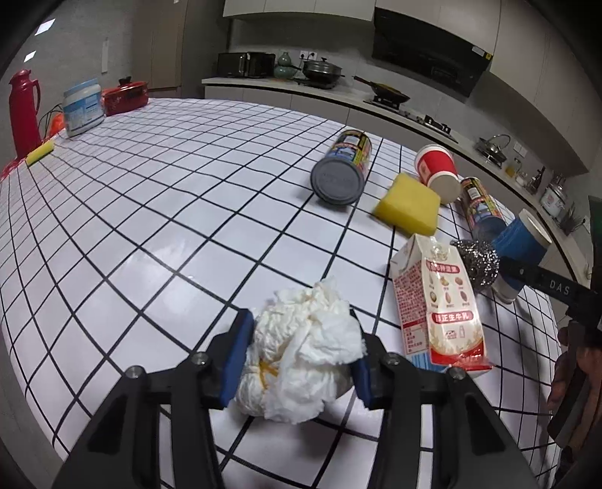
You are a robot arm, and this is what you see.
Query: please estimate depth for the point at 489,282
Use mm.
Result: 141 millimetres.
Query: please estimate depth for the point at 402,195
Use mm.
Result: 220 millimetres.
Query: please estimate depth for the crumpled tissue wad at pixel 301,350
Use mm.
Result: 80 millimetres.
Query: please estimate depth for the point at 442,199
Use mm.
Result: 274 millimetres.
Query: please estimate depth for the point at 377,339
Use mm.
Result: 90 millimetres.
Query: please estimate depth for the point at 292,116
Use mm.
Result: 455 millimetres.
